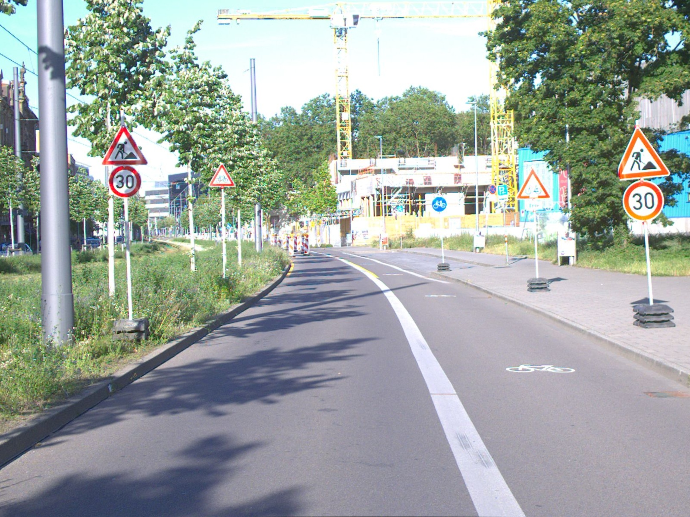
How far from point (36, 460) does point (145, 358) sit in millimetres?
6932

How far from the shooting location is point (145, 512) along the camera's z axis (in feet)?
27.3

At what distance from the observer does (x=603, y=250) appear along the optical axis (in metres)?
53.4

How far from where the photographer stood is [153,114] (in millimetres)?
23282

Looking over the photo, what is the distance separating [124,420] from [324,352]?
7.14m

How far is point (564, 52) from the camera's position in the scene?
171 ft

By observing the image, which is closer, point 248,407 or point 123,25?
point 248,407

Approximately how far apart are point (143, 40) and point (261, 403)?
11057mm

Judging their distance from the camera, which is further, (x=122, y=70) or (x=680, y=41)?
(x=680, y=41)

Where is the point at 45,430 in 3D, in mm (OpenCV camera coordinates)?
(-2191, 1245, 10832)

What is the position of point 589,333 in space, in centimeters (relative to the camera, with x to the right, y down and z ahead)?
(370, 112, 2225)

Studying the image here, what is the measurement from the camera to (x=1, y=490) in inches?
350

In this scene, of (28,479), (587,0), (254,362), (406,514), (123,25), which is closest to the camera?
(406,514)

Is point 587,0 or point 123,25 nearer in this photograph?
point 123,25

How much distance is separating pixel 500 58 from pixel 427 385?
45123 millimetres

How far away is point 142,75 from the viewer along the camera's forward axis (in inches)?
945

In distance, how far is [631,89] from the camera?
180 ft

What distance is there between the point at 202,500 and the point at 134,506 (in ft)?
1.54

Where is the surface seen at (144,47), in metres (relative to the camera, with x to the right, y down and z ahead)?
(-3.12, -3.27, 23.06)

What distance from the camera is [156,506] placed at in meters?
8.43

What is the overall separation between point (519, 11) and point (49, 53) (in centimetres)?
3888

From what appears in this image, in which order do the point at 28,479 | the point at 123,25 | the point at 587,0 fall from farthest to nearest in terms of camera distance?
the point at 587,0 → the point at 123,25 → the point at 28,479

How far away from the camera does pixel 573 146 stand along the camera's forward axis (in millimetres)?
53253
